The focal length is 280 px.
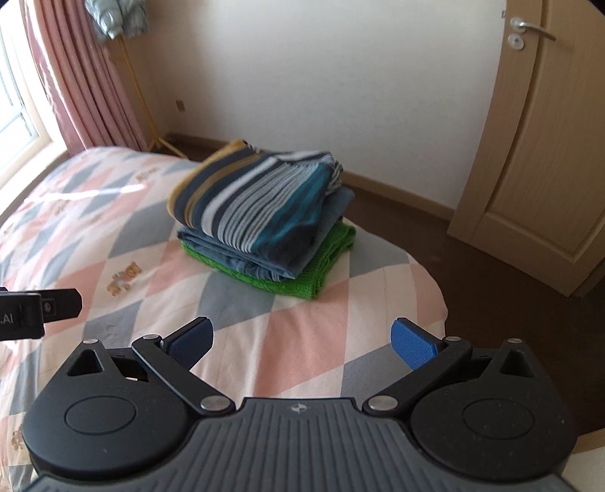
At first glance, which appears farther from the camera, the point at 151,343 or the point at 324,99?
the point at 324,99

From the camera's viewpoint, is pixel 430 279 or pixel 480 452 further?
pixel 430 279

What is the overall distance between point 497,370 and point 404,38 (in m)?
1.20

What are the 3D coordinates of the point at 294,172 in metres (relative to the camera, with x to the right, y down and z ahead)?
(-0.008, -0.140, 0.454)

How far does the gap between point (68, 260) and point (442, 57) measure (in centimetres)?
136.2

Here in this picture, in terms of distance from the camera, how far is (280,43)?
1076mm

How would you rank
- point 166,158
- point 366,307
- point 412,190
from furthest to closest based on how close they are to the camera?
point 412,190
point 166,158
point 366,307

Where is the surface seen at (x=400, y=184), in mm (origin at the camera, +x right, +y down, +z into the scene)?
(517, -372, 1353)

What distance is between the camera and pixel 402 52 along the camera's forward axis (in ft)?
2.79

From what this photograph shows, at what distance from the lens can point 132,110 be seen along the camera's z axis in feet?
5.16

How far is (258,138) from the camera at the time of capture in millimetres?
1651

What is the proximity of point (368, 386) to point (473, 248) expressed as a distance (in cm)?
115.3

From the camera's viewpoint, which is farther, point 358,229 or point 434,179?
point 434,179

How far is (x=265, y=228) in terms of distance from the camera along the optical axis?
15.32 inches

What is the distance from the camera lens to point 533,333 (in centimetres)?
88.2

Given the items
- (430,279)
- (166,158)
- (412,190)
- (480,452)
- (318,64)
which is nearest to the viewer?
(480,452)

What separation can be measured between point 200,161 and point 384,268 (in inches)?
68.08

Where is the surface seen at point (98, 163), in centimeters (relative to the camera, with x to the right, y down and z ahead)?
(-77.2, -35.8, 84.1)

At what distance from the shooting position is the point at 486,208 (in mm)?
1012

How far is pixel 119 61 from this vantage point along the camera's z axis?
128.6 cm

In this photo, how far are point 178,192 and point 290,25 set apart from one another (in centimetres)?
110.5

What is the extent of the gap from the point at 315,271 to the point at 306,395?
0.615 feet

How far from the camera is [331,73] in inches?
42.88
